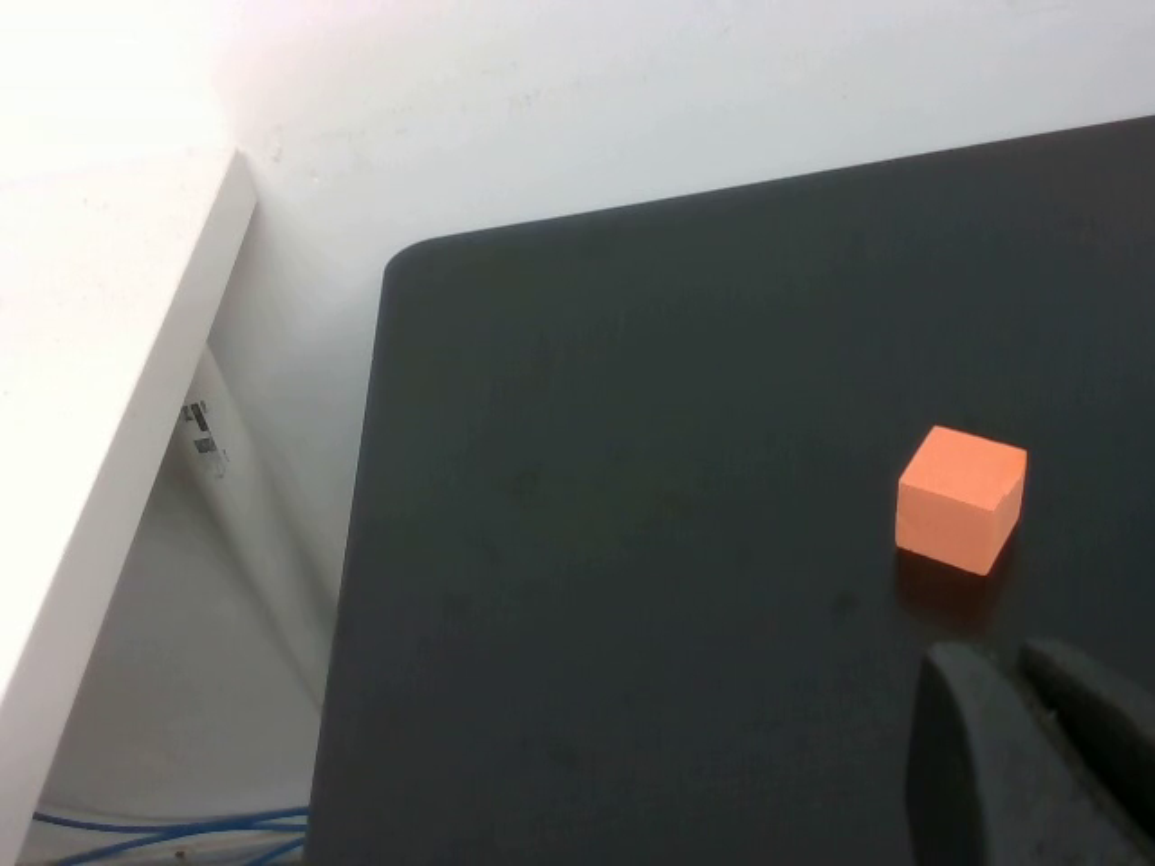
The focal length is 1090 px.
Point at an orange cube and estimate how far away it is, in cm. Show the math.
Location: (960, 497)
Edge pixels: (941, 562), (976, 437)
Apparent size = √((976 - 941)² + (562 - 437)²) = 130 px
True size ≈ 5.4 cm
Distance = focal length × true size / apparent size = 1090 × 5.4 / 130 = 45.3 cm
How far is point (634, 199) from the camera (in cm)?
74.8
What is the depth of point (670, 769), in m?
0.40
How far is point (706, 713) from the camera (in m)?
0.42
